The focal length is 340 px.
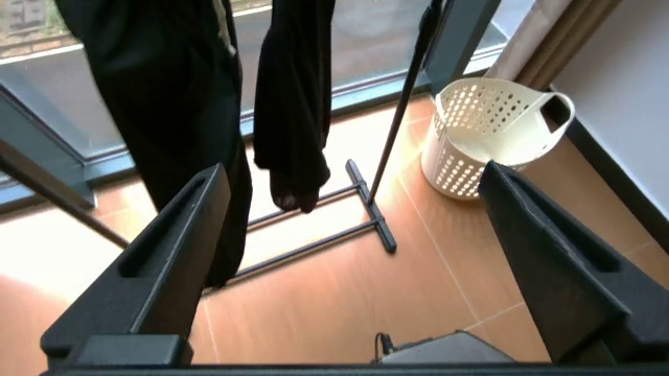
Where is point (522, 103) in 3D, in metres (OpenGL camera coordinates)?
(0.684, 0.302, -1.193)

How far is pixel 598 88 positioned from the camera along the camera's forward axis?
144.4 centimetres

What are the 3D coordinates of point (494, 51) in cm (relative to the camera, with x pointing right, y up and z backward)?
(76.7, 63.7, -156.0)

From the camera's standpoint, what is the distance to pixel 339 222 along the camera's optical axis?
1253mm

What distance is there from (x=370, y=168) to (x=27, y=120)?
3.839 feet

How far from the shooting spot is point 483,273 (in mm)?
1181

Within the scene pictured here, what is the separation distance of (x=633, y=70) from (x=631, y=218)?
22.89 inches

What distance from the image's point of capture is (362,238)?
1229 millimetres

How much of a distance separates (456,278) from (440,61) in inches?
34.95

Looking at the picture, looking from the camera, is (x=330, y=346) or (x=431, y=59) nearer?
(x=330, y=346)

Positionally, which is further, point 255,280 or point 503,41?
point 503,41

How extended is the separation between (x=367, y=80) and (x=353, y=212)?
0.622 m

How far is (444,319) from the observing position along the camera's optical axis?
1101 millimetres

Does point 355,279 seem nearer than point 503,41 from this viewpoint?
Yes

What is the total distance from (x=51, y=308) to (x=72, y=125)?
615mm

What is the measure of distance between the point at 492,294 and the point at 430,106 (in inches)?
33.51

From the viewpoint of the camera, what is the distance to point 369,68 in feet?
4.812

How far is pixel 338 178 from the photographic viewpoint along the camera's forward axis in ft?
4.417

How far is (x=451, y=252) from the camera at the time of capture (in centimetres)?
121.3

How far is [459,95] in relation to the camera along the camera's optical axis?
1.259 m

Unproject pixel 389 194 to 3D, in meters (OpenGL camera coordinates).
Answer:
(0.230, -0.024, -1.317)
